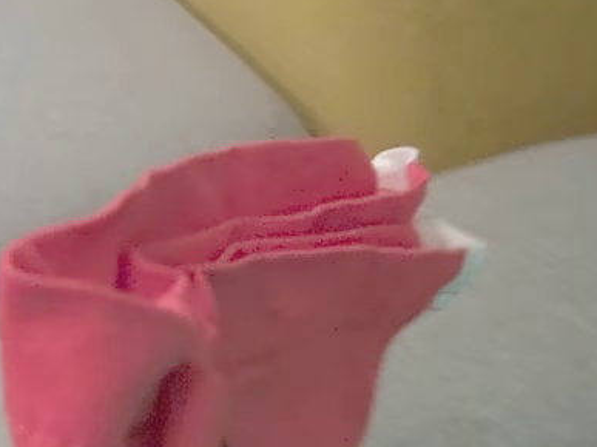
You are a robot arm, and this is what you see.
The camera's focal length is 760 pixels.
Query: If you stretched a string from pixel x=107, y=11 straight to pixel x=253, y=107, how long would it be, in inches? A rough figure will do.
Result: Approx. 9 in
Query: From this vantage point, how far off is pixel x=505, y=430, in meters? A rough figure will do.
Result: Approx. 0.23 m
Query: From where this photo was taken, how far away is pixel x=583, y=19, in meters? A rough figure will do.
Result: Approx. 0.45 m
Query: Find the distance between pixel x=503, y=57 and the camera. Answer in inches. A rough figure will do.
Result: Approx. 18 in
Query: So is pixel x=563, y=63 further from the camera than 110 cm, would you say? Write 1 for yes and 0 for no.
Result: 0
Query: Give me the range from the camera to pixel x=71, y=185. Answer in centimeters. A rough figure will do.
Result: Approx. 45 cm
